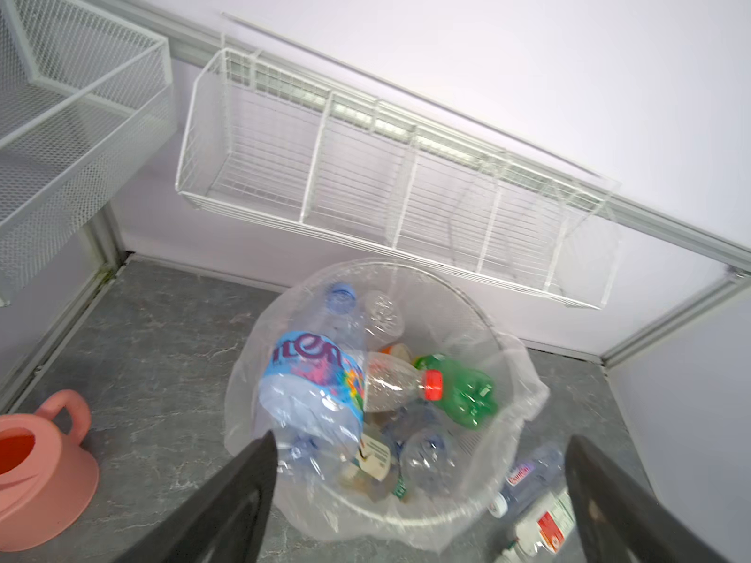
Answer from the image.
Right or left: which way to slide the gripper toward the green bottle at column 469, row 401? Tell me briefly.
=> Right, I think.
how much further forward from fingertips to the green bottle at column 469, row 401
(in meters) Tell me briefly.
=> Approximately 0.192 m.
